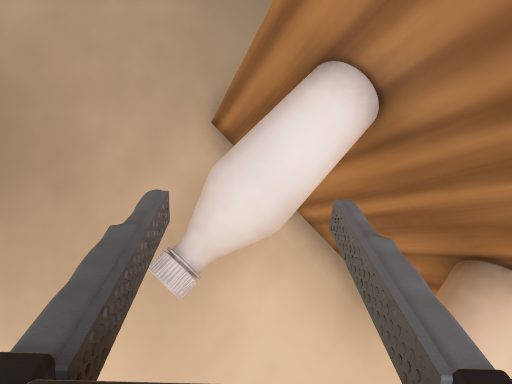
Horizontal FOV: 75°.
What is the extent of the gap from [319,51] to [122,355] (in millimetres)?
454

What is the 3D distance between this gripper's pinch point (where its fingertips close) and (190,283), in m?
0.087

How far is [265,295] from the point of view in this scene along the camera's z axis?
1.758 ft

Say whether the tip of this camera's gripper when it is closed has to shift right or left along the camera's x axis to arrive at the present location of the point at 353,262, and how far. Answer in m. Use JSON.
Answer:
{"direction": "right", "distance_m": 0.041}

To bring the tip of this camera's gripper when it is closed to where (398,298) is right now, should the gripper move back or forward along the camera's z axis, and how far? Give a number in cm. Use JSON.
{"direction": "back", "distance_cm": 6.9}

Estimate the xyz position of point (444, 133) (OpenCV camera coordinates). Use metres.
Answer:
(0.146, -0.045, 0.260)

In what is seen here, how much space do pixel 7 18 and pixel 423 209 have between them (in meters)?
0.610

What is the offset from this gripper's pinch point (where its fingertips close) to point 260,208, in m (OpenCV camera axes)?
(0.005, 0.002, 0.058)

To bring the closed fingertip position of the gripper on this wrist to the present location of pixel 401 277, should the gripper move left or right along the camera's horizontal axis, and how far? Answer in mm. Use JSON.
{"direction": "right", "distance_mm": 49}

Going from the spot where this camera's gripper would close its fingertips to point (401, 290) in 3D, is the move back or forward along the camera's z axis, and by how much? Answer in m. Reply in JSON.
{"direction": "back", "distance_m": 0.066}

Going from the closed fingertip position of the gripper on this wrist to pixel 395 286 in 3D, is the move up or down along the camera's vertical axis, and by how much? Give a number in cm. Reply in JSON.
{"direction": "down", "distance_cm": 2.0}

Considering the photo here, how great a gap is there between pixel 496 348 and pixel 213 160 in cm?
41.9

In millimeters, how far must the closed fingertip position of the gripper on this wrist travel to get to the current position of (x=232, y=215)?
59

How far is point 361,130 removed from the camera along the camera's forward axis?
0.901 ft

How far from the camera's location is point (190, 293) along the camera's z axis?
19.74 inches

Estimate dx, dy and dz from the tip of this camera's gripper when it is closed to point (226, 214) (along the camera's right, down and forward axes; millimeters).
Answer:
(-17, 6, 57)

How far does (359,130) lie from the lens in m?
0.271

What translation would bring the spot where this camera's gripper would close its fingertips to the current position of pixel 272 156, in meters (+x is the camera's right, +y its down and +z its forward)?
(0.014, -0.034, 0.065)

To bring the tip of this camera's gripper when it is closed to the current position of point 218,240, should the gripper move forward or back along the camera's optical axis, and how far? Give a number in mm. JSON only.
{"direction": "forward", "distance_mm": 60}

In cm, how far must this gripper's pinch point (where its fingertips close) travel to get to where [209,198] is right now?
7.1
